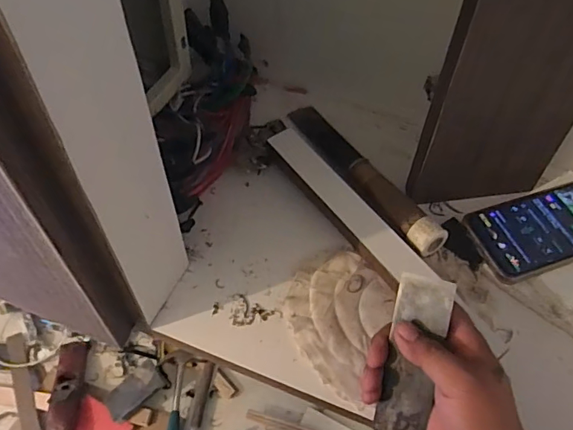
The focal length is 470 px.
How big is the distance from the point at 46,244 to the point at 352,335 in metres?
0.256

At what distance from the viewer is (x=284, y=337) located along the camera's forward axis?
0.421 m

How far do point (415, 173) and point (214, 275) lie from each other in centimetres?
23.0

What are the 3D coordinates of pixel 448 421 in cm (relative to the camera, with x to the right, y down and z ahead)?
(11.5, 14.7, 33.2)

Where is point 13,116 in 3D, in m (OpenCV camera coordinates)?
(-0.128, -0.046, 0.227)

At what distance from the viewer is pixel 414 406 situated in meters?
0.366

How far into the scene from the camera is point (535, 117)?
0.446m

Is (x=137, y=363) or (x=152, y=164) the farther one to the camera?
(x=137, y=363)

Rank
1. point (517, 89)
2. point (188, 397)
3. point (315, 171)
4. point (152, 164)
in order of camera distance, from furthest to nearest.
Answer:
1. point (188, 397)
2. point (315, 171)
3. point (517, 89)
4. point (152, 164)

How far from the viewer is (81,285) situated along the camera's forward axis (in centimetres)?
34.1

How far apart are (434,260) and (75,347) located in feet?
2.729

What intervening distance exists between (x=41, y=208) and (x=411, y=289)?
262mm

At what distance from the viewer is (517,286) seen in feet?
1.467

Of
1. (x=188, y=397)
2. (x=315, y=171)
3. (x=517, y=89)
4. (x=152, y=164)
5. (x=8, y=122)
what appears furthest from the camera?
(x=188, y=397)

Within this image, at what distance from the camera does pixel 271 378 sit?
1.331 feet

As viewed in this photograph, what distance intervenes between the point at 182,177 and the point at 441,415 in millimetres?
317

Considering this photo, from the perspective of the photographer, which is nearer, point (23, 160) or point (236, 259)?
point (23, 160)

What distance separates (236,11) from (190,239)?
30.3 cm

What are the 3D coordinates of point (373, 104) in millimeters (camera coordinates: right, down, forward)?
(117, -149, 633)

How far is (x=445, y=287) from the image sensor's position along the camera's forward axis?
1.169 ft

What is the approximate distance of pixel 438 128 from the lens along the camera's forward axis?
43.3cm

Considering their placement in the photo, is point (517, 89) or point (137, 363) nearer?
point (517, 89)

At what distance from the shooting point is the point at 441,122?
1.409 ft
